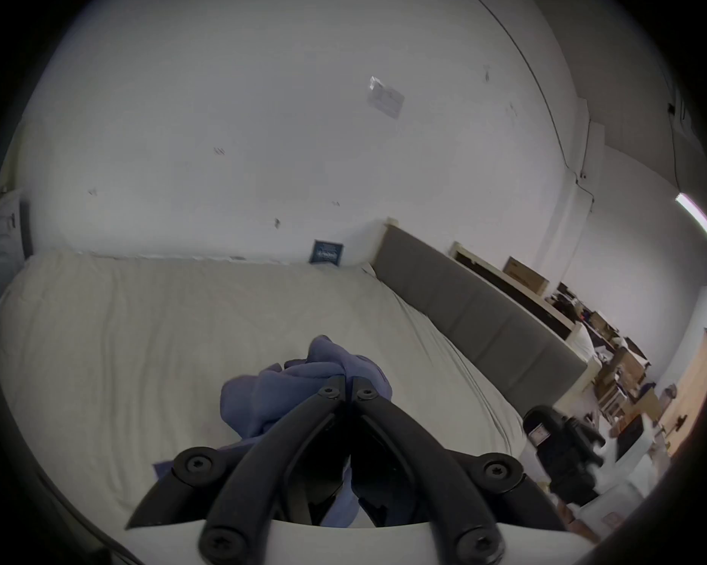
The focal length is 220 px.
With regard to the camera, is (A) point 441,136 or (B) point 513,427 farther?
(A) point 441,136

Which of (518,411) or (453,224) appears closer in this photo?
(518,411)

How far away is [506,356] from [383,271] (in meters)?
0.747

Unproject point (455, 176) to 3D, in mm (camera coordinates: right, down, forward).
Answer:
(734, -763, 1322)

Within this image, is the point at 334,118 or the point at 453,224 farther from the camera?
the point at 453,224

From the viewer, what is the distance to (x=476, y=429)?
455 millimetres

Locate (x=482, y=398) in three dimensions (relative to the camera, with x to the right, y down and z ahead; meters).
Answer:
(0.423, 0.379, 0.556)

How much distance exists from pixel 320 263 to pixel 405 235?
1.554 ft

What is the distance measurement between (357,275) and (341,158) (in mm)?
607

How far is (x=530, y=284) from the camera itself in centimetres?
227.9

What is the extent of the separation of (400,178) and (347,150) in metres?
0.377

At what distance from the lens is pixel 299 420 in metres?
0.067

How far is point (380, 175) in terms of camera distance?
108.3cm

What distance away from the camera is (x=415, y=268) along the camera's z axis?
97.5cm

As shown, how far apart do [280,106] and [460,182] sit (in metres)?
1.305

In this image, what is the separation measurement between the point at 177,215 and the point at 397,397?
107.6 cm

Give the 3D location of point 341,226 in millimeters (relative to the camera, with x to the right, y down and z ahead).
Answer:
(-66, -305, 1147)

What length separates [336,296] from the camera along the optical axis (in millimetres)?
882

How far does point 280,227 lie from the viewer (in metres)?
0.986

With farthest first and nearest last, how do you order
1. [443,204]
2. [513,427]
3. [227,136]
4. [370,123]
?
[443,204]
[370,123]
[227,136]
[513,427]

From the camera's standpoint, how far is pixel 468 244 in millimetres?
1811

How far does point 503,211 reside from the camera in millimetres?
1863

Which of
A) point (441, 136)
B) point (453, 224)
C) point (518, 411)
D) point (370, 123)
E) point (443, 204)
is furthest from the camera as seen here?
point (453, 224)
